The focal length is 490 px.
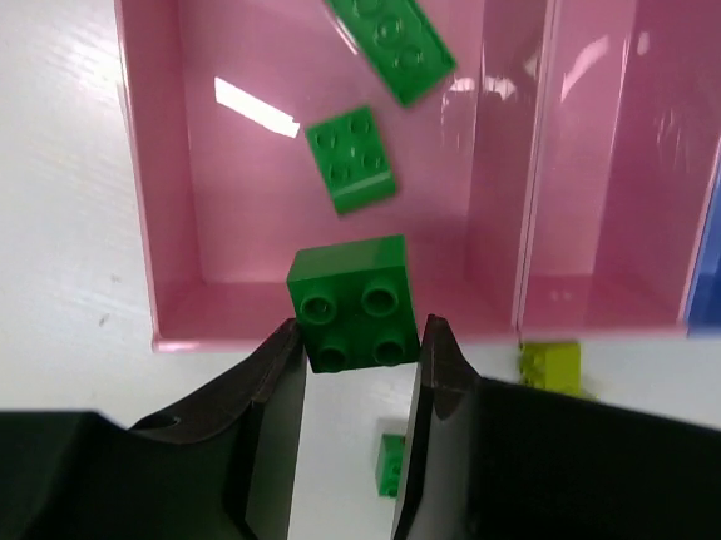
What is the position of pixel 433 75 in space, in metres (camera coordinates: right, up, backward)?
(0.033, 0.089, -0.227)

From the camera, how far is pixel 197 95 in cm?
23.4

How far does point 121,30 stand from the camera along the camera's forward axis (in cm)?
16.6

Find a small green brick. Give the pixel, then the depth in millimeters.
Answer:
(390,464), 284 millimeters

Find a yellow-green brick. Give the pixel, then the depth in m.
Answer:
(549,363), 0.260 m

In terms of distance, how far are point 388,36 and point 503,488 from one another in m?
0.222

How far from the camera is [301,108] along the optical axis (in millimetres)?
239

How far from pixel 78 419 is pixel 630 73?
0.920 ft

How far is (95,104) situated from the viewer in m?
0.234

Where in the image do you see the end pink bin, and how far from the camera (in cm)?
(142,160), 18.1 cm

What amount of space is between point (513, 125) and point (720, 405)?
0.244 m

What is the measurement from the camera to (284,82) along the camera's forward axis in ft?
0.772

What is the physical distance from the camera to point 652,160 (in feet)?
0.744

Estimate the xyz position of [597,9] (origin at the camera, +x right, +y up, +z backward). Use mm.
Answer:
(114, 125, -238)

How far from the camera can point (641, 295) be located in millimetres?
234

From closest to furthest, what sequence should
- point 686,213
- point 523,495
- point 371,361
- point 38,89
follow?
point 523,495, point 371,361, point 686,213, point 38,89

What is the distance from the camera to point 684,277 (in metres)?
0.208

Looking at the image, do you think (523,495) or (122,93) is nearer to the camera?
(523,495)

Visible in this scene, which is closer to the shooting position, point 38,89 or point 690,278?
point 690,278

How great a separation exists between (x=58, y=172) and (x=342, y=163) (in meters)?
0.142

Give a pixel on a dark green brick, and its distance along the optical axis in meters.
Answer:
(355, 303), 0.136 meters
